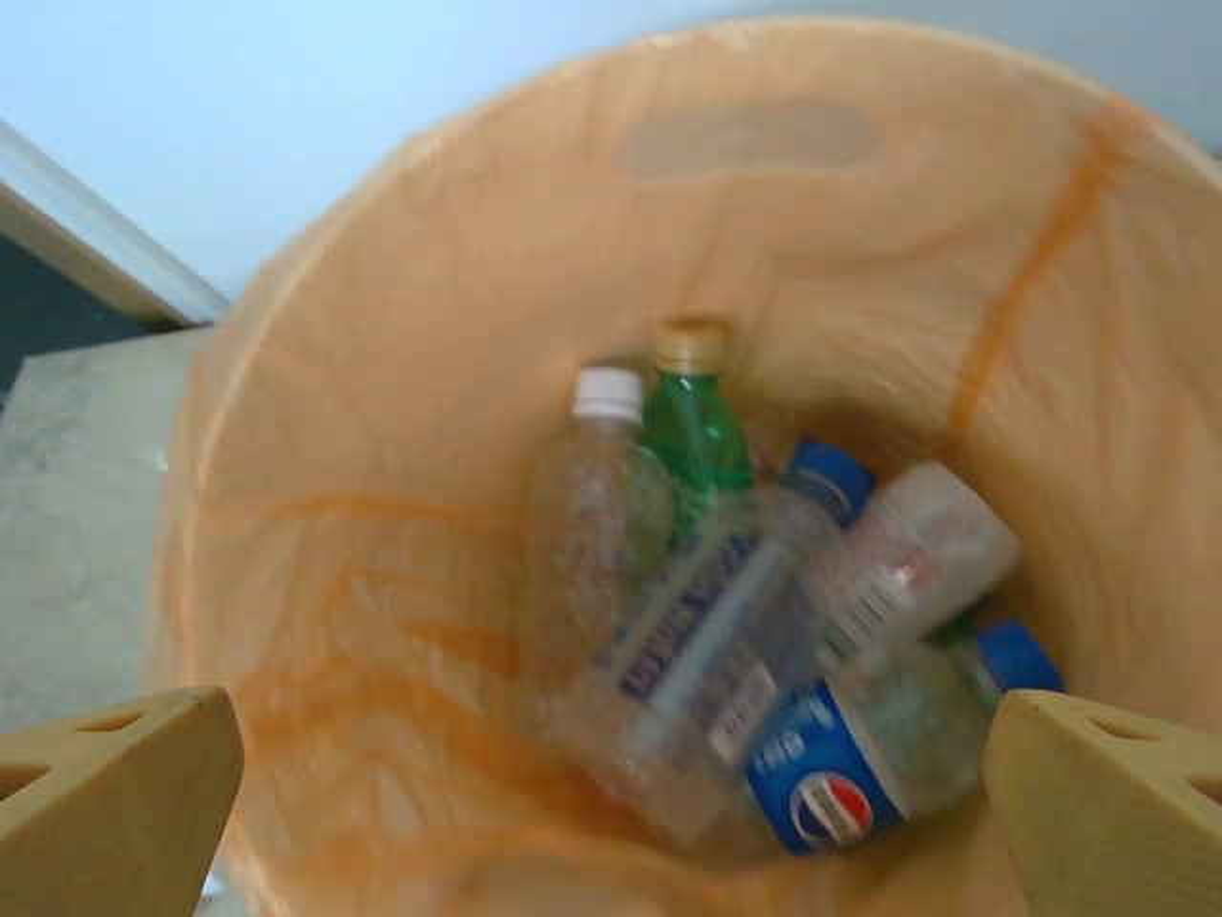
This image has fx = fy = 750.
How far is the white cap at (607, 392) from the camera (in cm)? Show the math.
Physical span ≈ 2.9 cm
Endpoints: (577, 389), (642, 397)
Apparent span = √((642 - 577)² + (397 - 389)²) = 65 px
Depth = focal length × physical span / apparent span = 750 × 2.9 / 65 = 33.5 cm
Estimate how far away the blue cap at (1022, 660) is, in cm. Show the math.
Physical span ≈ 2.0 cm
Endpoints: (993, 677), (1041, 650)
Apparent span = √((1041 - 993)² + (677 - 650)²) = 55 px
Depth = focal length × physical span / apparent span = 750 × 2.0 / 55 = 27.3 cm
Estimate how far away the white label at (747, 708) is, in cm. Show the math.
Physical span ≈ 3.3 cm
Endpoints: (718, 753), (770, 675)
Apparent span = √((770 - 718)² + (753 - 675)²) = 94 px
Depth = focal length × physical span / apparent span = 750 × 3.3 / 94 = 26.3 cm
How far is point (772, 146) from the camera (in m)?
0.252
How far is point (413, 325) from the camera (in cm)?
27.2
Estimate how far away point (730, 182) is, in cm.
27.0
